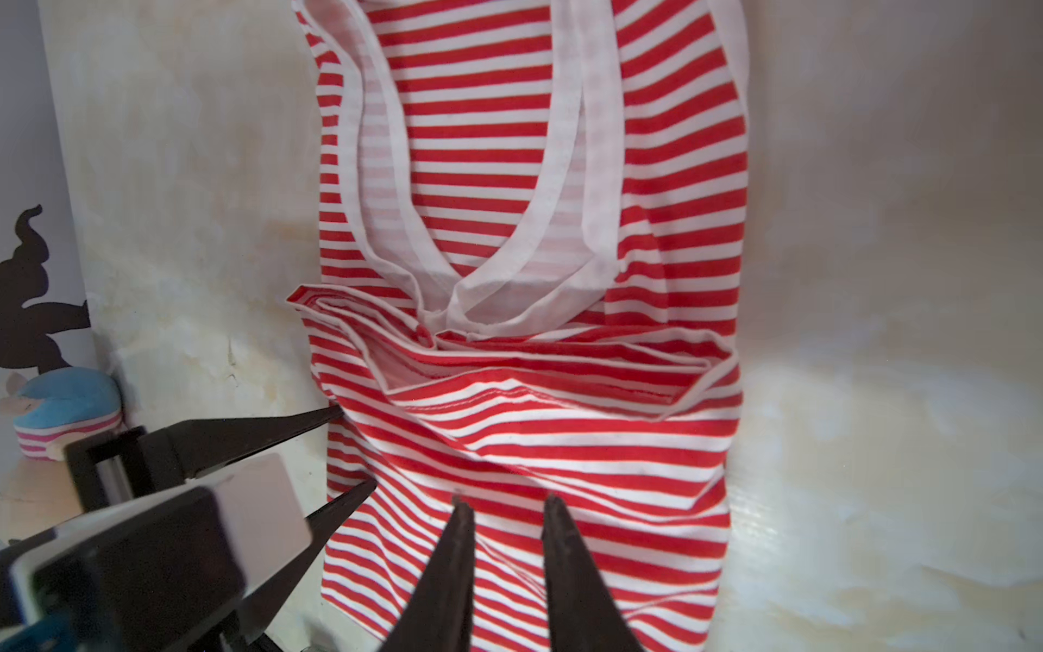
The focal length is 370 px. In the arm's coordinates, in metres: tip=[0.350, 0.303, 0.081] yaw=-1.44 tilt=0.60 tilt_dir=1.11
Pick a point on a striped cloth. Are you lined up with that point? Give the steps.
Striped cloth: pixel (592, 411)
Where the gripper would land, going straight down: (565, 441)
Gap right in the picture ≈ 0.009 m
Gap up in the picture ≈ 0.013 m
Picture right, in the arm's axes = (cos(yaw), sin(yaw)) = (cos(-1.44), sin(-1.44)) = (0.130, -0.991)
Picture up, in the arm's axes = (-sin(yaw), cos(yaw)) = (0.991, 0.130)
Move = gap right * picture right + gap up * picture up = 0.009 * (0.130, -0.991) + 0.013 * (0.991, 0.130) = (0.014, -0.007) m
New position = tip + move = (0.350, 0.303) + (0.014, -0.007) = (0.364, 0.296) m
Distance to move = sqrt(0.014^2 + (-0.007)^2) = 0.016 m
Lined up (within 0.02 m)? 0.016 < 0.02, so yes
